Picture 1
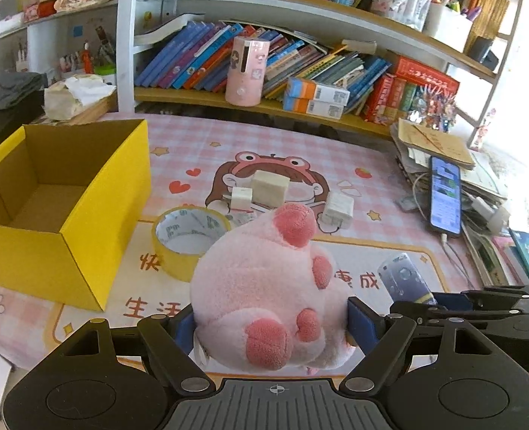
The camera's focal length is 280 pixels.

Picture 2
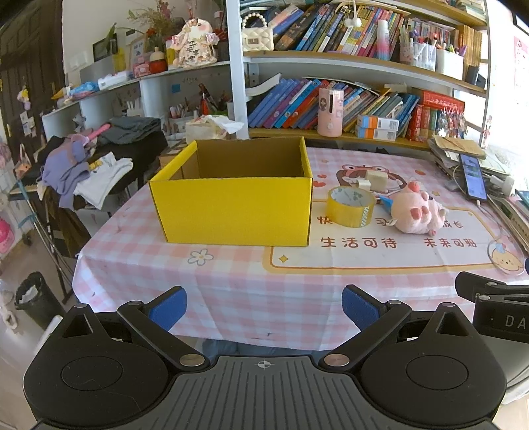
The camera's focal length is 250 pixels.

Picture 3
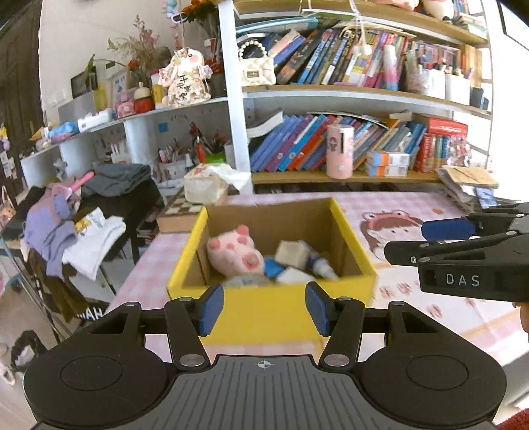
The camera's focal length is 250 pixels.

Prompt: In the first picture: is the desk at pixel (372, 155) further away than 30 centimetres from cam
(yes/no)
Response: Yes.

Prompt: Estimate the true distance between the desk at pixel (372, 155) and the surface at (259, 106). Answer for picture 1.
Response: That's roughly 29.3 centimetres.

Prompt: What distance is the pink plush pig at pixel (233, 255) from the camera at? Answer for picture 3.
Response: Looks like 39.6 centimetres.

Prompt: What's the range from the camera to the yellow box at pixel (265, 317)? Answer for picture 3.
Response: 27.8 centimetres, roughly.

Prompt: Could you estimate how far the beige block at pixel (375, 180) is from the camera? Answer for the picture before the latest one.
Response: Looks like 51.7 centimetres.

